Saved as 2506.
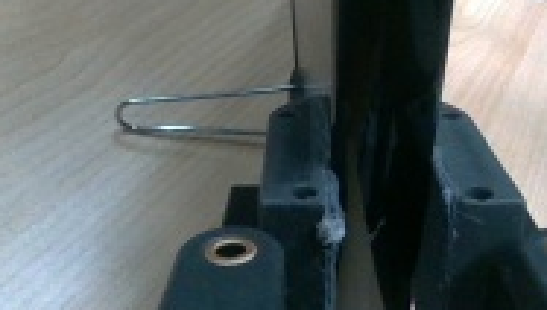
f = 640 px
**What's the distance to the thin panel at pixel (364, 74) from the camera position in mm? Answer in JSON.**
{"answer_mm": 75}

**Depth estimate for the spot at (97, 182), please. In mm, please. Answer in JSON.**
{"answer_mm": 232}

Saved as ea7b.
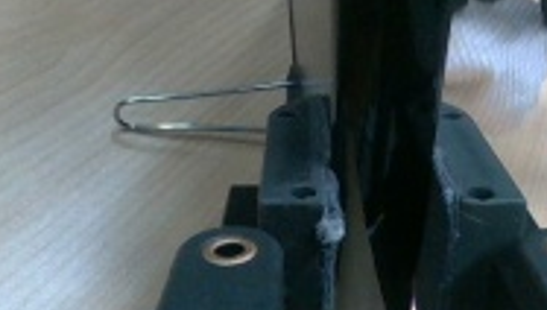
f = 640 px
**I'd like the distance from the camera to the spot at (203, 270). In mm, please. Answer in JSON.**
{"answer_mm": 70}

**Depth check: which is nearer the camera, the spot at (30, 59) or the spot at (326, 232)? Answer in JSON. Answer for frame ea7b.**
{"answer": "spot at (326, 232)"}

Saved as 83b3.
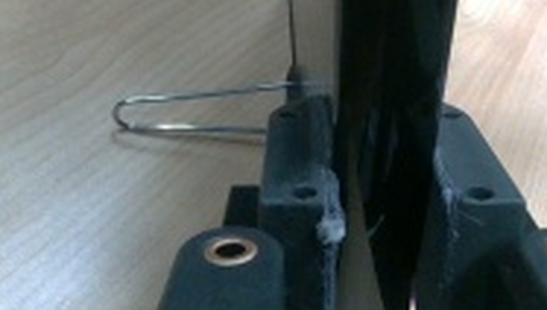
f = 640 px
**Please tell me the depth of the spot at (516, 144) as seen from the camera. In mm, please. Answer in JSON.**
{"answer_mm": 321}

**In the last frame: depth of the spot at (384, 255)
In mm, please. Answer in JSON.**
{"answer_mm": 88}

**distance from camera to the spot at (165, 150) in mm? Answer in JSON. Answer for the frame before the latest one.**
{"answer_mm": 252}

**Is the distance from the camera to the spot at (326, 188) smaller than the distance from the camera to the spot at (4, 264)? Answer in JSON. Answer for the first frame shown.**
{"answer": true}

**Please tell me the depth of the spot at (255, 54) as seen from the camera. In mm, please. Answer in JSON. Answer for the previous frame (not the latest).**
{"answer_mm": 322}

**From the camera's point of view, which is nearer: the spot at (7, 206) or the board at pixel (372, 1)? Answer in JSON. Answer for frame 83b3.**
{"answer": "board at pixel (372, 1)"}

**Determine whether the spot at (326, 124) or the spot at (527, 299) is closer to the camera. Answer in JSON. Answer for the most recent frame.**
{"answer": "spot at (527, 299)"}

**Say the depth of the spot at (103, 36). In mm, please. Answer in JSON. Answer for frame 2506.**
{"answer_mm": 300}

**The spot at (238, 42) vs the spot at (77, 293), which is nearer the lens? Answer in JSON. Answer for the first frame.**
{"answer": "spot at (77, 293)"}

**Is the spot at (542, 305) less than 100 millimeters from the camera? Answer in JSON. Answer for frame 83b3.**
{"answer": true}

